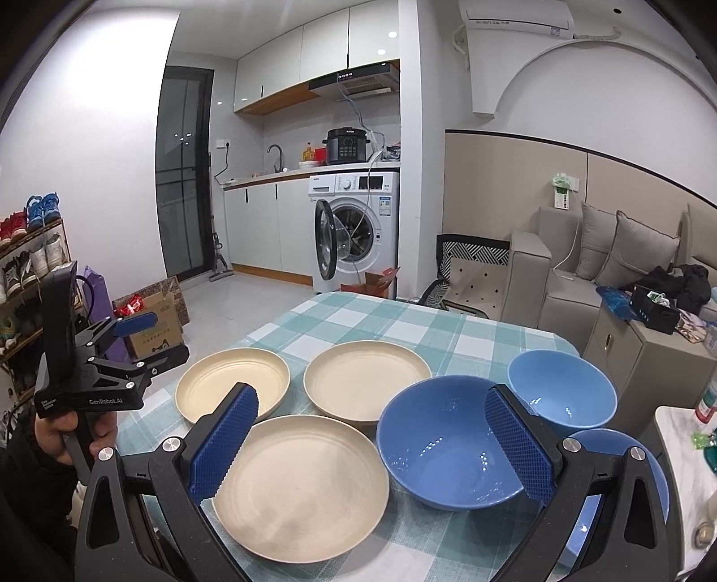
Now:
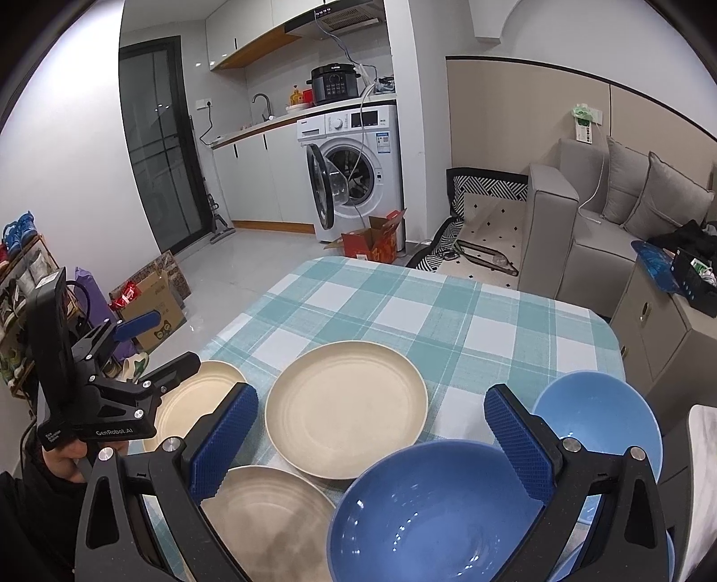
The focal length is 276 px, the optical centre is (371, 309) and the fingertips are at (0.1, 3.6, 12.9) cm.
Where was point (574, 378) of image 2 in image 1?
[537, 354]
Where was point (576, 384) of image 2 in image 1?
[539, 359]
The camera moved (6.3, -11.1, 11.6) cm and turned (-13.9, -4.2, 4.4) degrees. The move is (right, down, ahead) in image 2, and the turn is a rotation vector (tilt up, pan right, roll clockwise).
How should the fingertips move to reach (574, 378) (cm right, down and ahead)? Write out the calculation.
Match in image 1: (537, 354)
Lens distortion: too large to triangulate
Depth ≈ 22.4 cm
Right of the camera ≈ 21.2 cm
Down from the camera ≈ 7.2 cm
Offset = (right, down, depth) − fingertips = (21.2, 7.2, 22.4) − (0.1, 3.6, 12.9) = (21.1, 3.6, 9.5) cm
Would closing now pinch that exact spot? no
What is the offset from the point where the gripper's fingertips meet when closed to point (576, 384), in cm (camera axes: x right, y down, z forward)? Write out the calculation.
Match in image 1: (539, 359)
Lens distortion: too large to triangulate
Depth ≈ 22.5 cm
Right of the camera ≈ 21.8 cm
Down from the camera ≈ 7.9 cm
Offset = (right, down, depth) − fingertips = (21.8, 7.9, 22.5) − (0.1, 3.6, 12.9) = (21.7, 4.3, 9.6) cm
Would closing now pinch that exact spot? no
